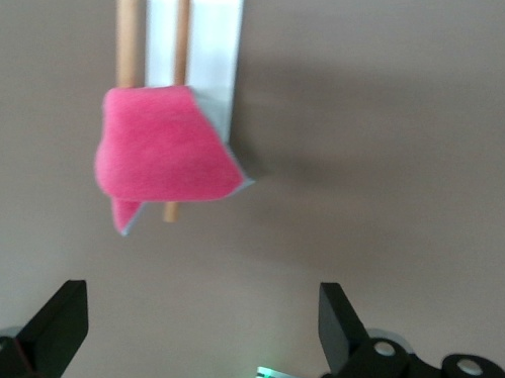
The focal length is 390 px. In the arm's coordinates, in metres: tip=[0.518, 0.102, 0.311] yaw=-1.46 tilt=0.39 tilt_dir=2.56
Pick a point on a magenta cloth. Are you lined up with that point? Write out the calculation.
Magenta cloth: at (162, 153)
Spot straight below the gripper: (290, 92)
Error right in the image ~ -0.107 m
Error up in the image ~ -0.030 m
Image right, in the arm's axes = (cos(yaw), sin(yaw)) = (cos(-1.46), sin(-1.46)) = (0.111, -0.994)
Image up, in the arm's axes = (-sin(yaw), cos(yaw)) = (0.994, 0.111)
Move = error right * image right + error up * image up = -0.107 * (0.111, -0.994) + (-0.030) * (0.994, 0.111) = (-0.042, 0.103) m
New position = tip + move = (0.518, 0.102) + (-0.042, 0.103) = (0.476, 0.205) m
Length of the move = sqrt((-0.042)**2 + 0.103**2) = 0.111 m
Lined up (within 0.02 m)? 0.111 >= 0.02, so no
